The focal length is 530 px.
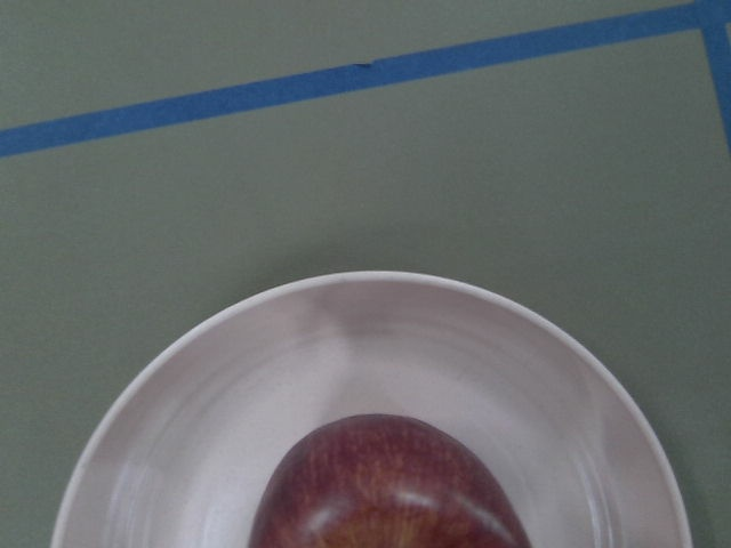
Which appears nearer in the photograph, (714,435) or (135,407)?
(135,407)

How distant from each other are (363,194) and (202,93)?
0.228ft

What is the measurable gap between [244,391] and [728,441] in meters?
0.176

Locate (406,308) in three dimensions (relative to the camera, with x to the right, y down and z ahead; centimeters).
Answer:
(1.4, 1.1, 17.7)

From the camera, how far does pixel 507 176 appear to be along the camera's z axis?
195 mm

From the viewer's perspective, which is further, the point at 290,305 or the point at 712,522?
the point at 712,522

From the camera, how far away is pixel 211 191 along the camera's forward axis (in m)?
0.193

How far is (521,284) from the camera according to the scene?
0.193 meters

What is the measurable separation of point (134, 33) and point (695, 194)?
0.215 m

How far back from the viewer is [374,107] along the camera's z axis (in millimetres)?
195

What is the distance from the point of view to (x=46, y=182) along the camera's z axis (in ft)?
0.629

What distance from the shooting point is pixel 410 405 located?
18.5 centimetres

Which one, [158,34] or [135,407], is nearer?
[135,407]

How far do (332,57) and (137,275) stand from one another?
0.351 feet

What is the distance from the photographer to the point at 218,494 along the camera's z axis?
0.603 ft

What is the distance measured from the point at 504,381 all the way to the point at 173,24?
0.175 m

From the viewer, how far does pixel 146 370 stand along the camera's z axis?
0.163m

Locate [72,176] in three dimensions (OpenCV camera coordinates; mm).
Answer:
(-106, -36, 192)

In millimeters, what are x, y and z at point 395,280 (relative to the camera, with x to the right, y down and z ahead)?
(10, 1, 169)

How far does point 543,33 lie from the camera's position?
196 millimetres

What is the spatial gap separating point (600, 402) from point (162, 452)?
5.73 inches
